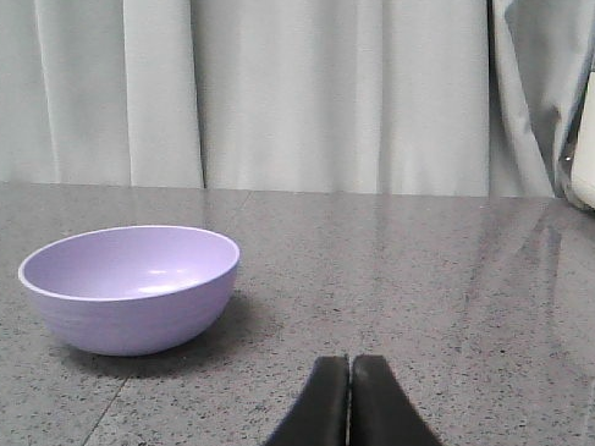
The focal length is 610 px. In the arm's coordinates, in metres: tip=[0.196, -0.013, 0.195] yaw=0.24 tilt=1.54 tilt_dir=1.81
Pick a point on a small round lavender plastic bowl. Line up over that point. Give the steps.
Small round lavender plastic bowl: at (115, 274)
Where the gripper would land: below the image
Offset right in the image ~ -0.168 m
Offset up in the image ~ 0.303 m
Image right, in the arm's axes = (cos(yaw), sin(yaw)) = (cos(0.24), sin(0.24)) = (0.971, 0.238)
Image up, in the arm's axes = (-sin(yaw), cos(yaw)) = (-0.238, 0.971)
Move = offset right * image right + offset up * image up = -0.168 * (0.971, 0.238) + 0.303 * (-0.238, 0.971) = (-0.235, 0.254) m
Goal = tip + move = (0.196, -0.013) + (-0.235, 0.254) = (-0.039, 0.241) m
Distance to move = sqrt((-0.235)**2 + 0.254**2) = 0.346 m
Lined up already (within 0.02 m)? 0.346 >= 0.02, so no
